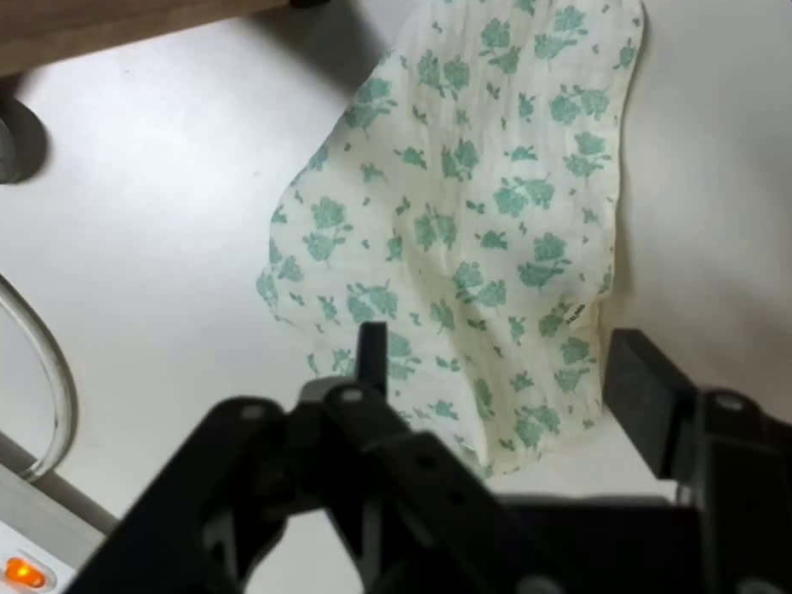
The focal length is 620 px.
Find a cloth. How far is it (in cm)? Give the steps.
Position in the image: (471, 195)
Opposite edges: (279, 201), (615, 237)
Apparent span = sqrt((615 - 279)^2 + (237 - 201)^2) = 338 px
Actual span ≈ 16.1 cm
Distance from the camera = focal length * actual span / apparent span = 620 * 16.1 / 338 = 29.5 cm
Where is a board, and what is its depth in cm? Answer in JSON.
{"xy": [54, 25], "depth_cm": 14.6}
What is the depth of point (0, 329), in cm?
34.7
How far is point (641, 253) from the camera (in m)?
0.312
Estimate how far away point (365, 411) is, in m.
0.118
